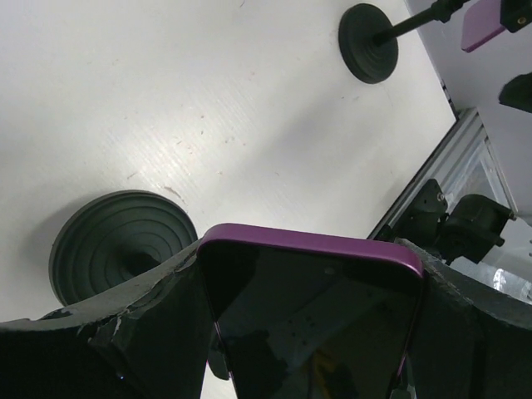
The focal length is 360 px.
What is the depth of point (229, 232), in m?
0.112
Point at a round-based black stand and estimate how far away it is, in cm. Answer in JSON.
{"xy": [130, 229], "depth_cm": 30.1}
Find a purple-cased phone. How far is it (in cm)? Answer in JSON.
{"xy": [482, 28], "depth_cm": 41.6}
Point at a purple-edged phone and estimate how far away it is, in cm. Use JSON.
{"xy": [313, 294], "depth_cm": 11.4}
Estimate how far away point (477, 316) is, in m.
0.074
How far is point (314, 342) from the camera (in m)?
0.125
